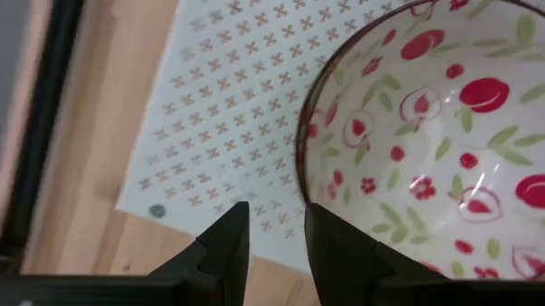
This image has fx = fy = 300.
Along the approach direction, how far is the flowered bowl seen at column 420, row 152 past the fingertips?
approx. 41mm

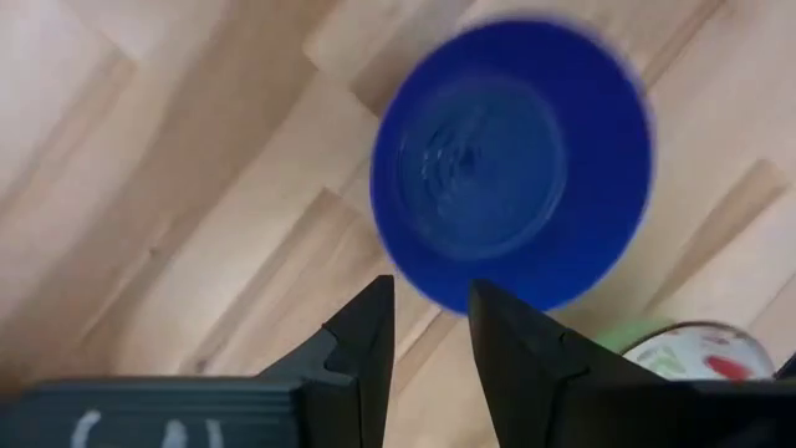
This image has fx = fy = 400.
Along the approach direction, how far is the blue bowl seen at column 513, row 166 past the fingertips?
approx. 102mm

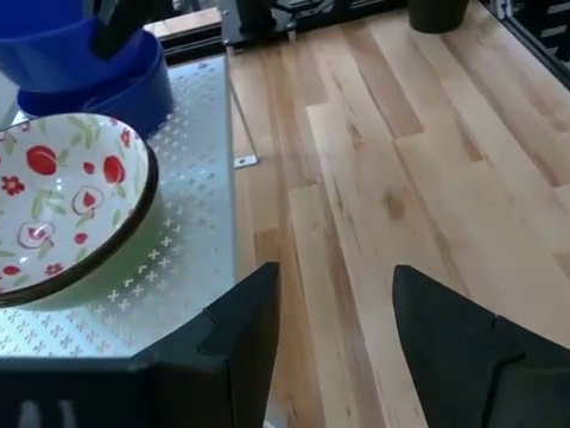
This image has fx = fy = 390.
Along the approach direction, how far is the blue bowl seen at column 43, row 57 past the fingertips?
approx. 173mm

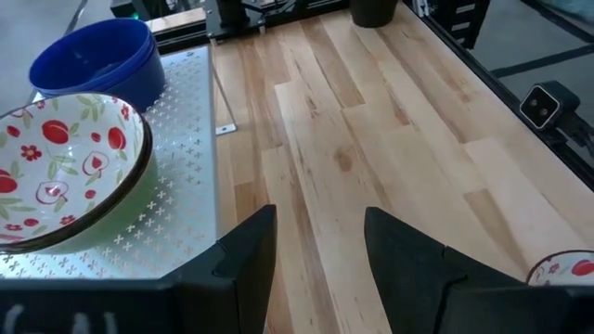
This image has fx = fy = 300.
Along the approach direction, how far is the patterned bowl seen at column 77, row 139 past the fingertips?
approx. 134mm

